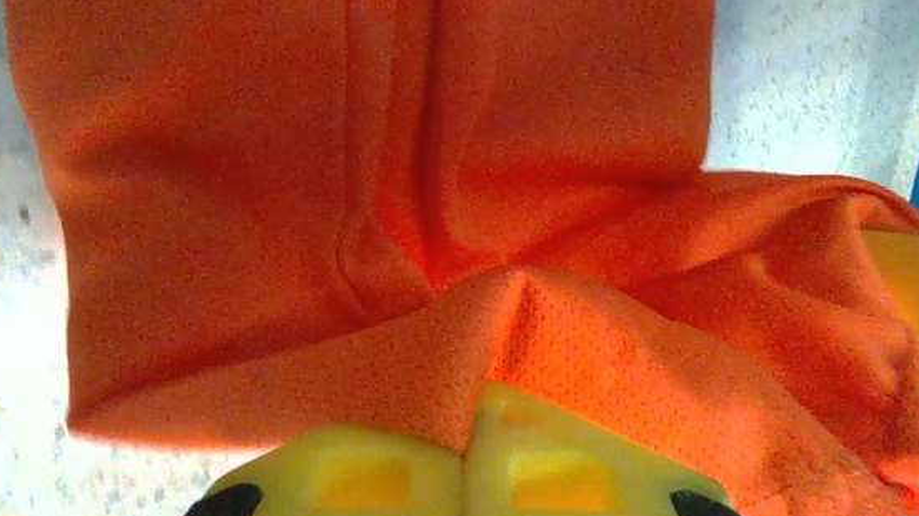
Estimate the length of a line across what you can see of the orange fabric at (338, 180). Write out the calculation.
True span ≈ 21.5 cm
Edge pixels: (49, 180), (853, 180)
Apparent span = 853 − 49 = 804 px
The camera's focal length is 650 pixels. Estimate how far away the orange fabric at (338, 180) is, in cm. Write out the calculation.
Distance = focal length × true span / apparent span = 650 × 21.5 / 804 = 17.4 cm
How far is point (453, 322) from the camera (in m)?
0.095
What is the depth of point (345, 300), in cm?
17.4
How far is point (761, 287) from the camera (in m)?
0.179
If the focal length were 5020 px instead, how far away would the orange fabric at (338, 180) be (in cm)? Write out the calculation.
Distance = focal length × true span / apparent span = 5020 × 21.5 / 804 = 134.2 cm
